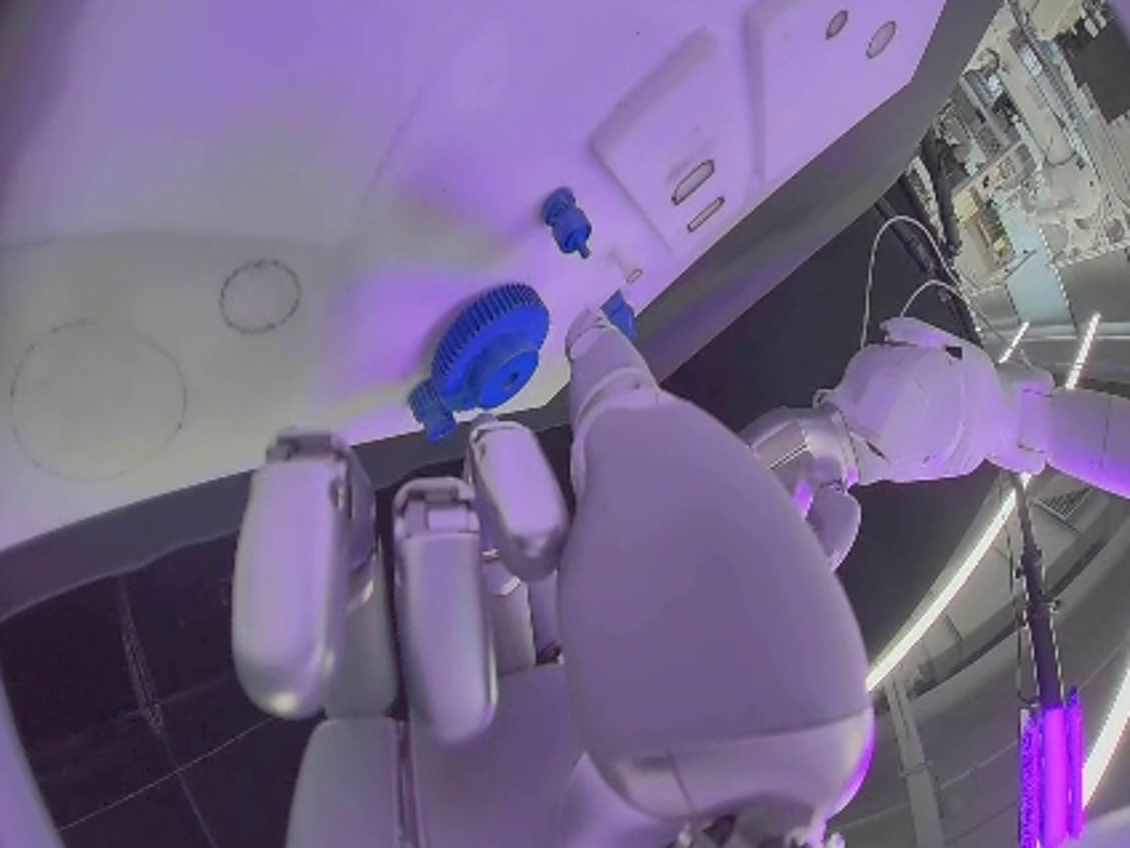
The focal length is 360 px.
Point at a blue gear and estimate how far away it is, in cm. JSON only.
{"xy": [489, 353], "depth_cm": 14.8}
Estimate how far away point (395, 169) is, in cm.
7.4
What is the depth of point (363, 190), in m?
0.072
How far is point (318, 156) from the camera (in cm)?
5.6
